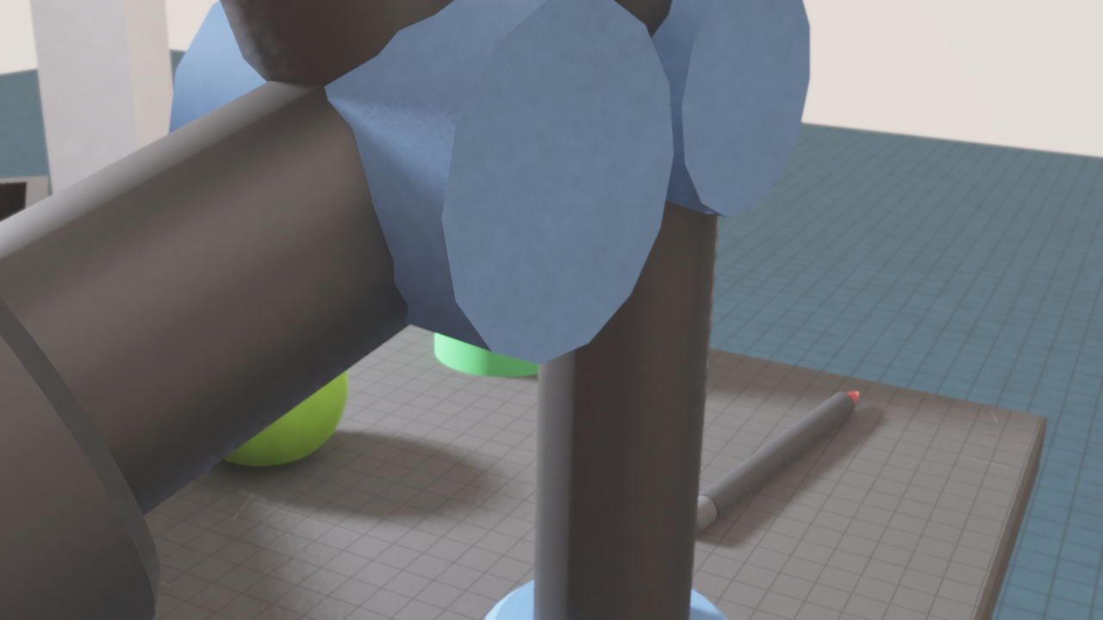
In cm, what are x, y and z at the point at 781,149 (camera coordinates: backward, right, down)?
(-26.7, 5.1, -3.5)

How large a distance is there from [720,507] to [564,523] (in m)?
0.159

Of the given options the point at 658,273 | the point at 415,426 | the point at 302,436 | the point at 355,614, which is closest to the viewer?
the point at 658,273

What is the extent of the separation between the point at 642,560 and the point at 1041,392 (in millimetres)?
2314

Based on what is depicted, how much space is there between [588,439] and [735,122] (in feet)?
0.261

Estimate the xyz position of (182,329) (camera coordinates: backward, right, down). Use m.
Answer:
(-0.142, -0.043, 0.002)

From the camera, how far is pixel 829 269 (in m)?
3.107

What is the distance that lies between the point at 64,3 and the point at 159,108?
315mm

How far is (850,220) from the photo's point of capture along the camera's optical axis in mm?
3541

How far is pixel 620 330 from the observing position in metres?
0.266

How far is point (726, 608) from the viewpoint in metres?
0.388

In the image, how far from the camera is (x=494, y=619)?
320mm

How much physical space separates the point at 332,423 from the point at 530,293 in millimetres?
307

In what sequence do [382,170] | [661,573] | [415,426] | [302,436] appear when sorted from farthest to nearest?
[415,426]
[302,436]
[661,573]
[382,170]

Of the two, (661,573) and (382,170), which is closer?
(382,170)

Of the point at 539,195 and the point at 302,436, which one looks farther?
the point at 302,436

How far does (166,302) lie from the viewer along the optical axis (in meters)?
0.142

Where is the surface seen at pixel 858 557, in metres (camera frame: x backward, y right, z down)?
(-0.418, 0.106, 0.085)

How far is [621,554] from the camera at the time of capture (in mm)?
285

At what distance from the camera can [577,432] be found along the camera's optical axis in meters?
0.278

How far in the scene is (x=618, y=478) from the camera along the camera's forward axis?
278 millimetres

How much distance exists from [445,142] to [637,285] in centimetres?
11.8

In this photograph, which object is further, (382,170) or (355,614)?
(355,614)
